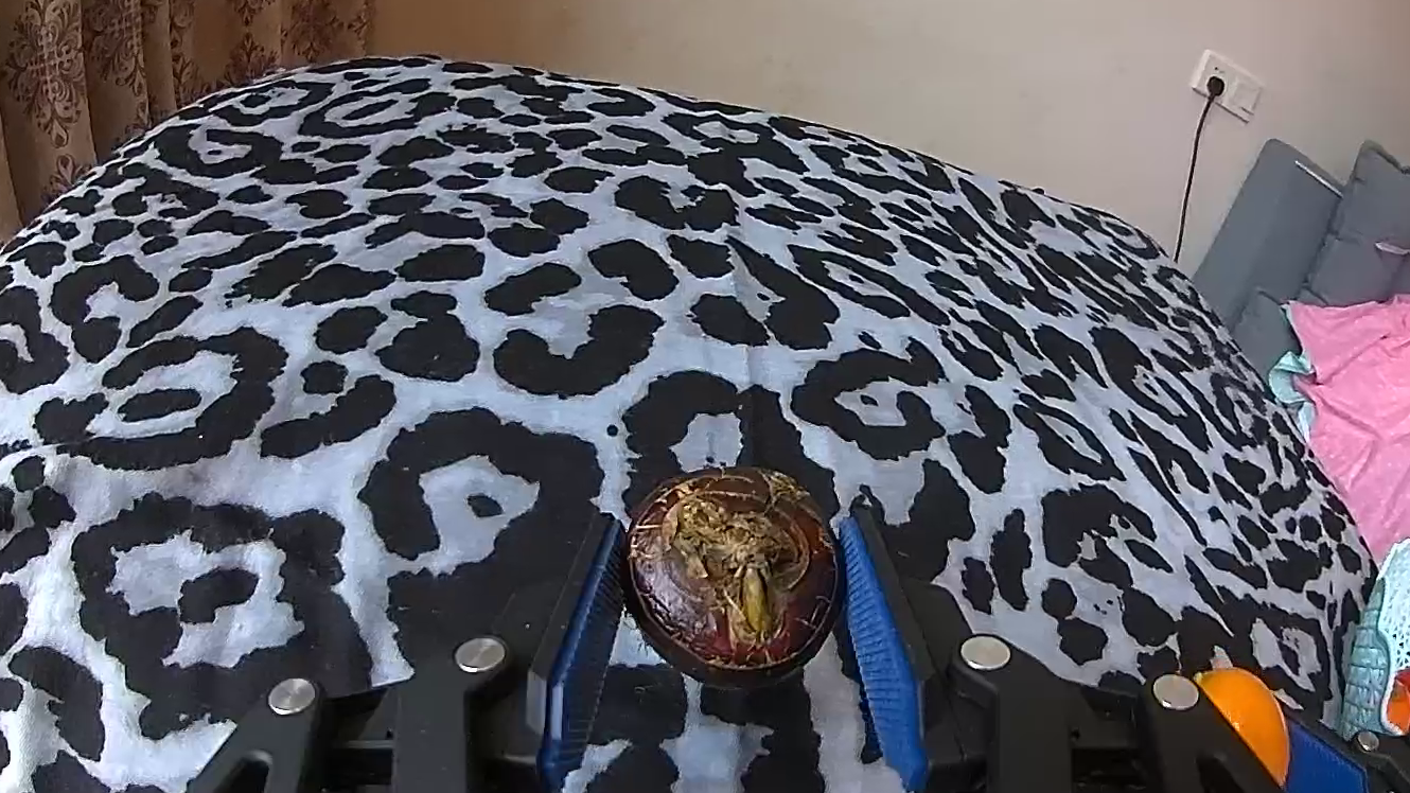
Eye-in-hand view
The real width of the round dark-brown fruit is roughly 3.8 centimetres.
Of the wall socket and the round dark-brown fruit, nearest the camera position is the round dark-brown fruit.
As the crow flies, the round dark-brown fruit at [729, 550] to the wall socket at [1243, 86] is 139.3 centimetres.
